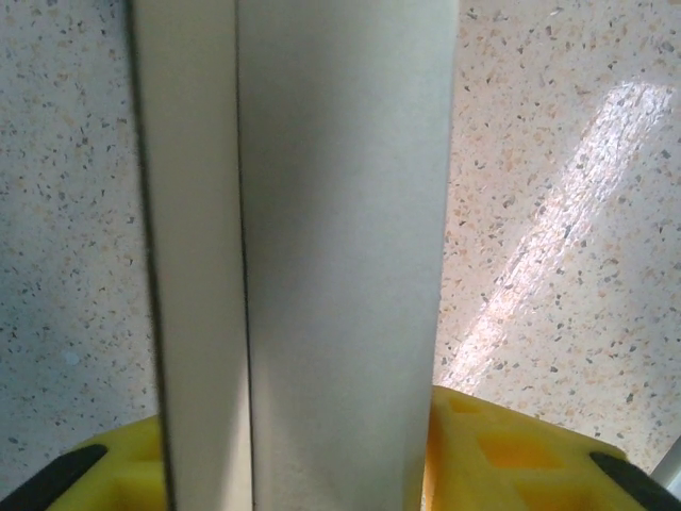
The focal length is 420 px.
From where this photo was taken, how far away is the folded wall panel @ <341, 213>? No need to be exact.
Roughly 7 cm.
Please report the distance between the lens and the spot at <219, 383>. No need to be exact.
Roughly 6 cm.
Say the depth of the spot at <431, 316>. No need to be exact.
Roughly 7 cm.
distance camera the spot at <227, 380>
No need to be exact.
Roughly 6 cm.
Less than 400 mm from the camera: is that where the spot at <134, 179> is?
Yes.
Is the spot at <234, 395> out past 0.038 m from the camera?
Yes.
